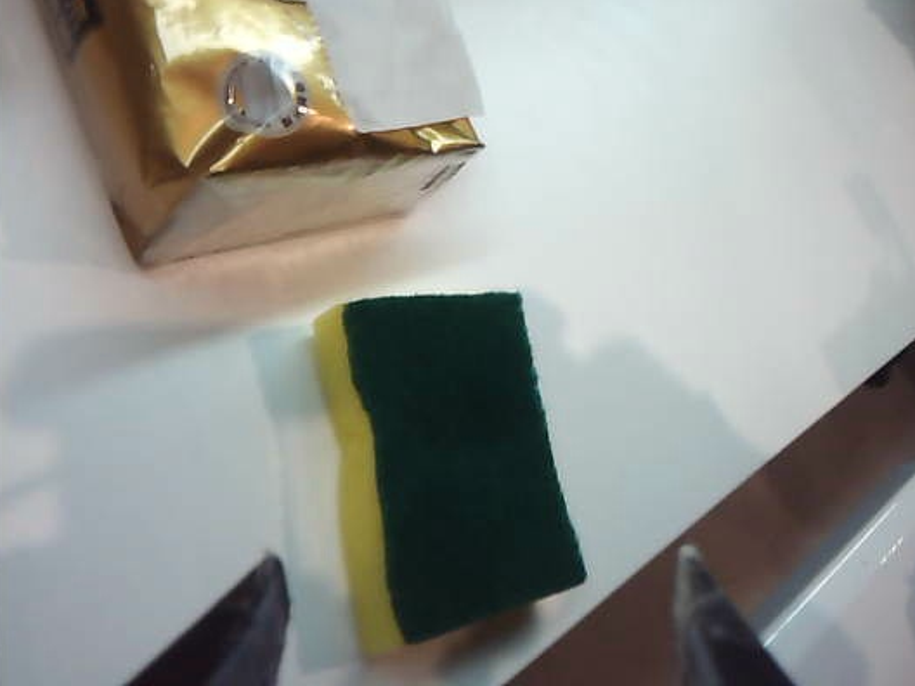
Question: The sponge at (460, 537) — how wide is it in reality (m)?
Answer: about 0.069 m

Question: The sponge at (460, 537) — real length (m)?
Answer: about 0.099 m

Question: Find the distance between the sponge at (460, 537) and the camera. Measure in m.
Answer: about 0.237 m

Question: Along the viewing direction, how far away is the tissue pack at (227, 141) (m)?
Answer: about 0.201 m

